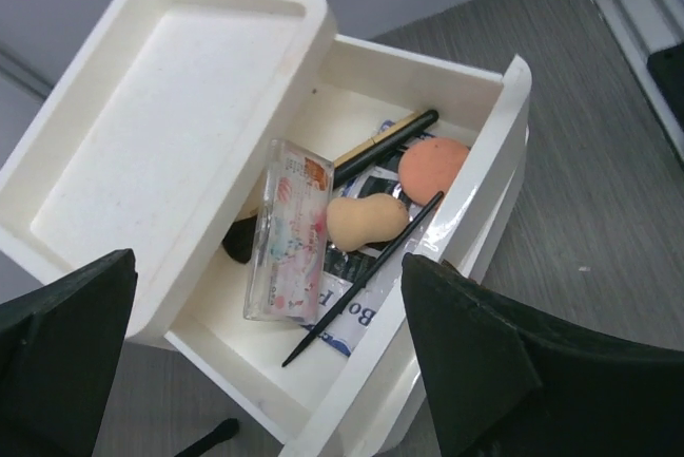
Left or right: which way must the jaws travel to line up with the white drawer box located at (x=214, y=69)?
left
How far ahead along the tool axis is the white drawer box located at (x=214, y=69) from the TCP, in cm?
approximately 22 centimetres
